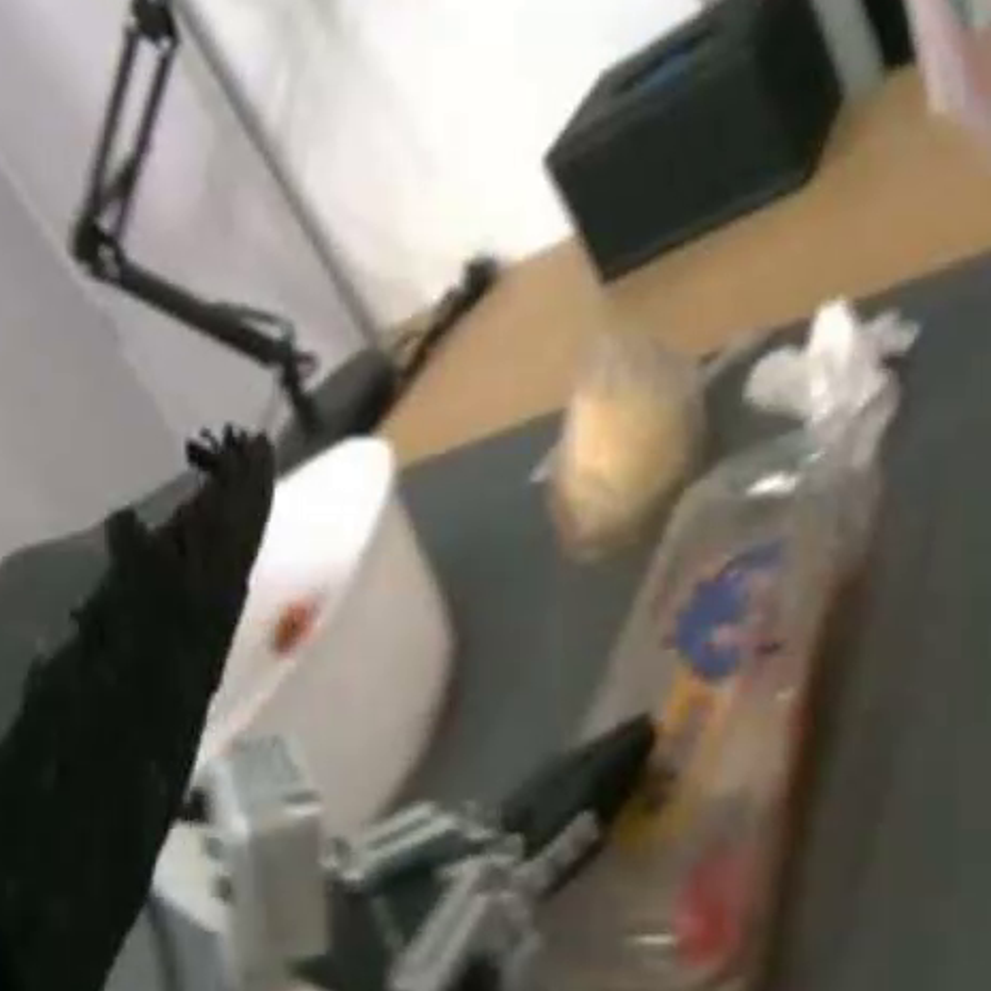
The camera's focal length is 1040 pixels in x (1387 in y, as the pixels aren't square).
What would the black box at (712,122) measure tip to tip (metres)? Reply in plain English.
Based on the photo, the length of the black box at (712,122) is estimated at 0.227 metres.

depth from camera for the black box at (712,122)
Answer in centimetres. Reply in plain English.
The distance from the camera to the black box at (712,122) is 76.4 centimetres.

